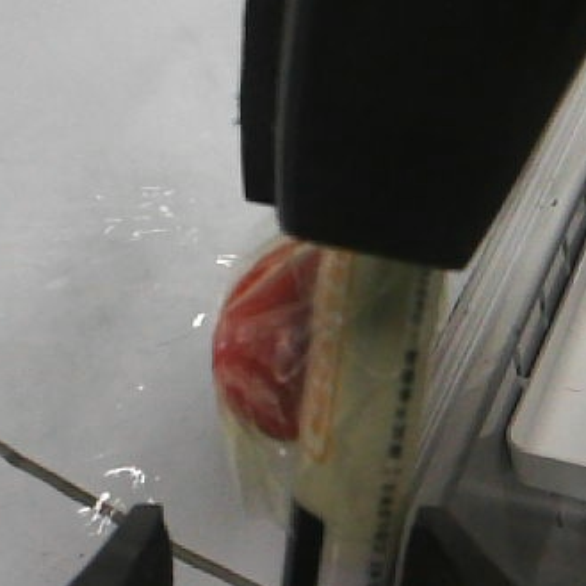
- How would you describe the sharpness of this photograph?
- The photograph is rather soft and somewhat blurry.
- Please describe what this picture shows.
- The picture shows a red, rounded item in clear plastic packaging with printed lettering, beneath a large black object and above a pale, shiny surface.
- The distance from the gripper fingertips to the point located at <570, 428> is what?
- 33.5 centimetres
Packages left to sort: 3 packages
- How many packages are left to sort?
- There are 3 packages left to sort.
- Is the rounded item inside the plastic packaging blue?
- No, it is red.
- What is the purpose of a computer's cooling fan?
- A cooling fan moves air through a computer to carry heat away from its components.
